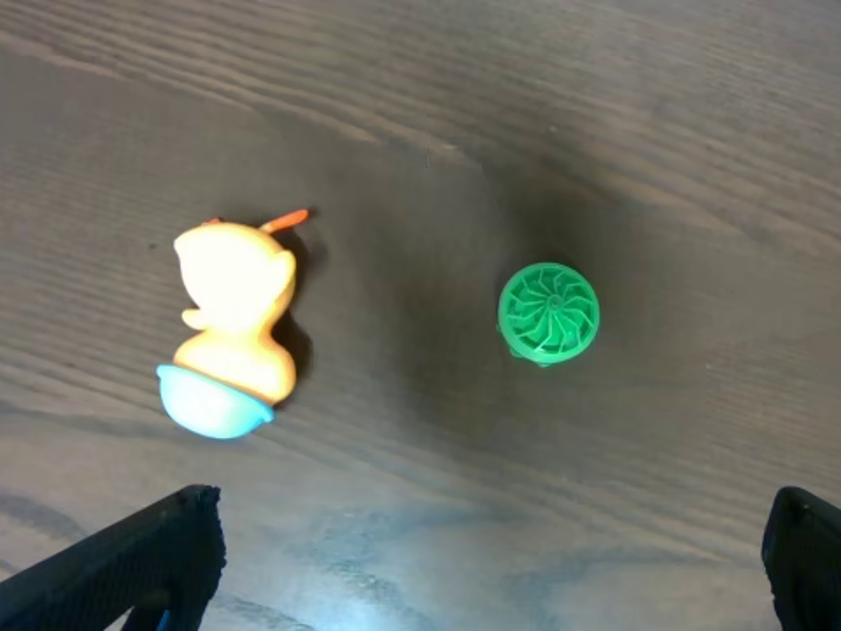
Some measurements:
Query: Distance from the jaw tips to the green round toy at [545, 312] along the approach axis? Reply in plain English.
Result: Ignoring sideways offset, the green round toy at [545, 312] is ahead of the fingertips along the tool axis by 7.3 inches.
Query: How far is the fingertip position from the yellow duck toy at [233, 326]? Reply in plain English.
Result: Right now, the yellow duck toy at [233, 326] is 8.1 inches from the gripper tips.
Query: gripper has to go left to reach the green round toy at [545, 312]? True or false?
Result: false
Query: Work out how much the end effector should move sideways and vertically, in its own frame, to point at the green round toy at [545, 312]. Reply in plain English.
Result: The alignment correction needed for the green round toy at [545, 312] in the tool frame is 1.2 inches to the right and 2.0 inches down.
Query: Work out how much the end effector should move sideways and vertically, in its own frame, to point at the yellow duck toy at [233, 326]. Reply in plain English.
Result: Aligning the claw with the yellow duck toy at [233, 326] in the gripper's own frame takes 4.6 inches to the left and 1.9 inches down.
